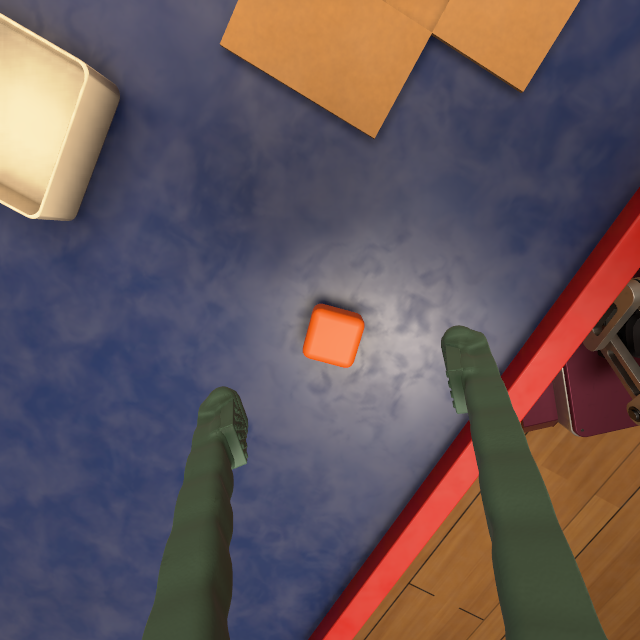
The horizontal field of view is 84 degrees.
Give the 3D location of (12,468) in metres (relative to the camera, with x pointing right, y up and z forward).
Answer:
(-0.350, -0.169, 0.402)

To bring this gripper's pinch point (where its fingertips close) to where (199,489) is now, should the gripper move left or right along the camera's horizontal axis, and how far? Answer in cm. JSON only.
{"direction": "left", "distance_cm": 4.5}

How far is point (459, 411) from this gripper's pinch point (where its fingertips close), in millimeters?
58

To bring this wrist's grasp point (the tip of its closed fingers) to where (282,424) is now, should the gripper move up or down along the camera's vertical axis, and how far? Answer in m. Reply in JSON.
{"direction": "down", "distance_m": 0.083}

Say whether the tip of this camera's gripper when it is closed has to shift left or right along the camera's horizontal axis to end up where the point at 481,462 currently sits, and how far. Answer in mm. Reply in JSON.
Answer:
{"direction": "right", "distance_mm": 28}

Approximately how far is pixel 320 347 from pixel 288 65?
0.791 feet

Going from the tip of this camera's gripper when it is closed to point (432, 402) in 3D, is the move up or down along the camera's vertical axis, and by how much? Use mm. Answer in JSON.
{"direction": "down", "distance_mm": 57}

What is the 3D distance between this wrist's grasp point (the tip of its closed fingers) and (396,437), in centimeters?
23.9

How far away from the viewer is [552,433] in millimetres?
1250

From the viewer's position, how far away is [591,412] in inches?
36.84

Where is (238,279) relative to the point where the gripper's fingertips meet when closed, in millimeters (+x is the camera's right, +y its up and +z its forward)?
(-89, 68, 174)

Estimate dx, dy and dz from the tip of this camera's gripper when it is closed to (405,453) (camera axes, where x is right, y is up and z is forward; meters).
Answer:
(0.082, -0.115, 0.211)

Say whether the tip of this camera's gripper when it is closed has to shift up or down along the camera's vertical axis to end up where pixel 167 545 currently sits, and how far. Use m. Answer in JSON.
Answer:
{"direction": "down", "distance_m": 0.024}

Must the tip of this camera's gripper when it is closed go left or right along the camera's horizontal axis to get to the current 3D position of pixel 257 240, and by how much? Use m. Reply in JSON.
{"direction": "left", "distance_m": 0.069}

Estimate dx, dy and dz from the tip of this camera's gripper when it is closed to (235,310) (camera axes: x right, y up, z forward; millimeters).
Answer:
(-94, 38, 181)

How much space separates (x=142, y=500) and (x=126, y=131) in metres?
0.388

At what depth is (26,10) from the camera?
0.298 meters

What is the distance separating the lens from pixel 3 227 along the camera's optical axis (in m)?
0.340

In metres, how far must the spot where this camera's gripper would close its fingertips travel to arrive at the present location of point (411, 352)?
0.202

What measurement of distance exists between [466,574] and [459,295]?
1.542 m
